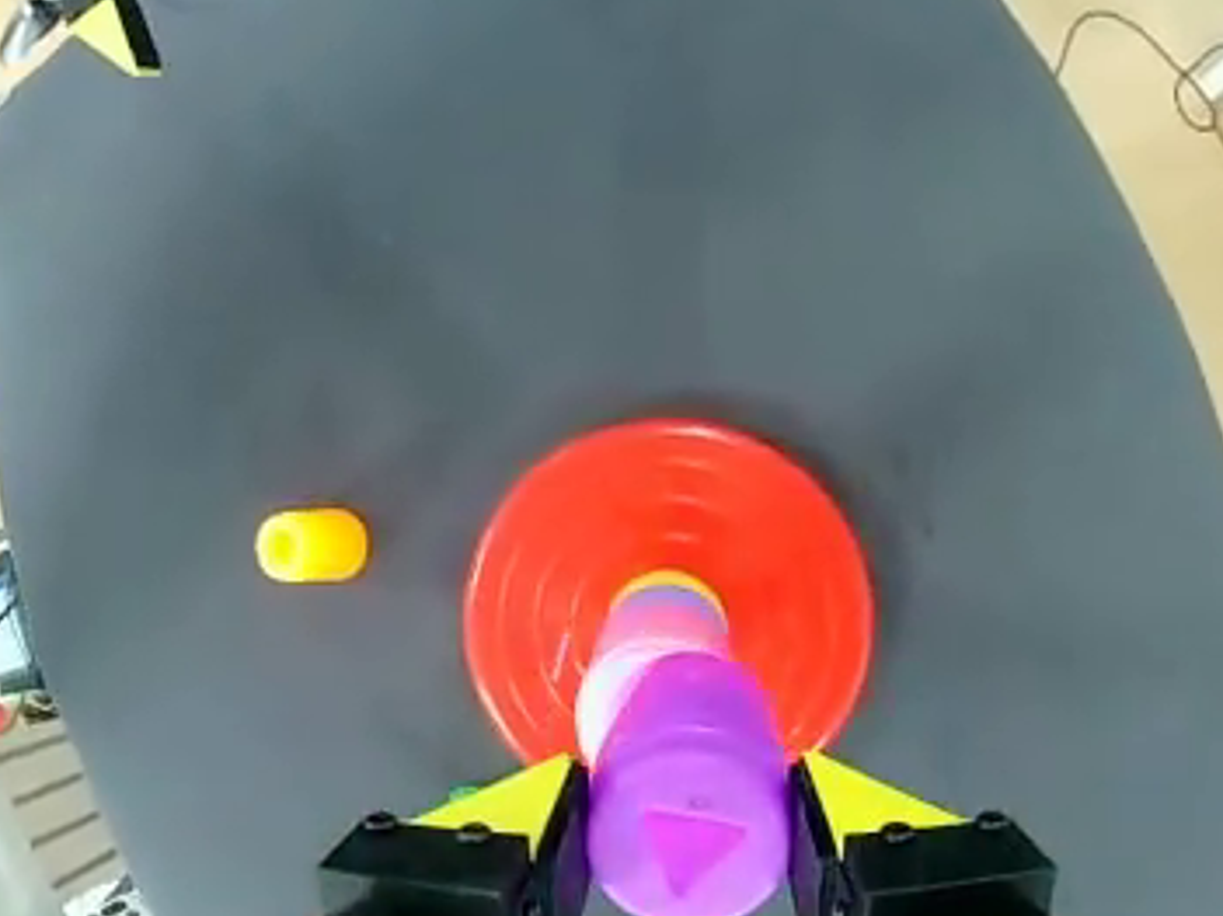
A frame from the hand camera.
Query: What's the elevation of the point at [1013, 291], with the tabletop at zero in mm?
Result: It's 0 mm up.
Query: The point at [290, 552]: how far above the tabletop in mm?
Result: Its height is 50 mm.
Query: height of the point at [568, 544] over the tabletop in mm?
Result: It's 22 mm up.
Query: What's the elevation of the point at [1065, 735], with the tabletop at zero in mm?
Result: It's 0 mm up.
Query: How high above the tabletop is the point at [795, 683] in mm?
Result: It's 22 mm up.
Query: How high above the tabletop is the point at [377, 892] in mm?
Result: It's 240 mm up.
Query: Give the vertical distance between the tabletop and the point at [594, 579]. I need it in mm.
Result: Its height is 23 mm.
